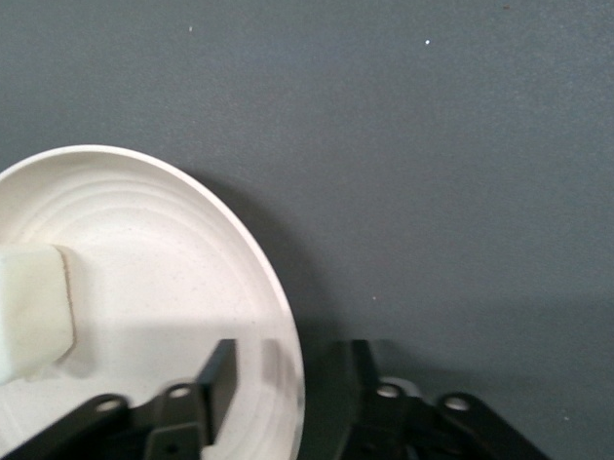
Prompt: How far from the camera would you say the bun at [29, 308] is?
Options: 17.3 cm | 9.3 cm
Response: 17.3 cm

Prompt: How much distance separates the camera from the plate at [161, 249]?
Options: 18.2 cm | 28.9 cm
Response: 18.2 cm

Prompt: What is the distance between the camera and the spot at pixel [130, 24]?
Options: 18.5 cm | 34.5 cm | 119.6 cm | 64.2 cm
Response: 18.5 cm

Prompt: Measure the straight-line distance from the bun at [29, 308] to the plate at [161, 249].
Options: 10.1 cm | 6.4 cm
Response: 6.4 cm

